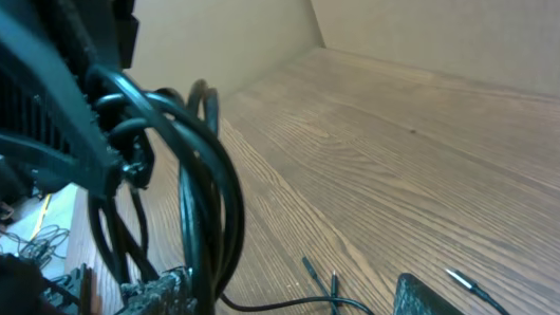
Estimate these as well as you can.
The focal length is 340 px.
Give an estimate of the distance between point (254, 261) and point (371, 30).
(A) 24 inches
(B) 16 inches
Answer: A
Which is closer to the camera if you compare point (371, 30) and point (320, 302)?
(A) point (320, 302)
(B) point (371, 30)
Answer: A
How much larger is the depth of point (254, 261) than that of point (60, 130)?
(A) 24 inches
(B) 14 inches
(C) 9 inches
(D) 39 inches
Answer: B
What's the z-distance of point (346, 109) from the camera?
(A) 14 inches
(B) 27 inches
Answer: B
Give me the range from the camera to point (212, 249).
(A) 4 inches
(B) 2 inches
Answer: A
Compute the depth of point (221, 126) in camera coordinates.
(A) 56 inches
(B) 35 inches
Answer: B
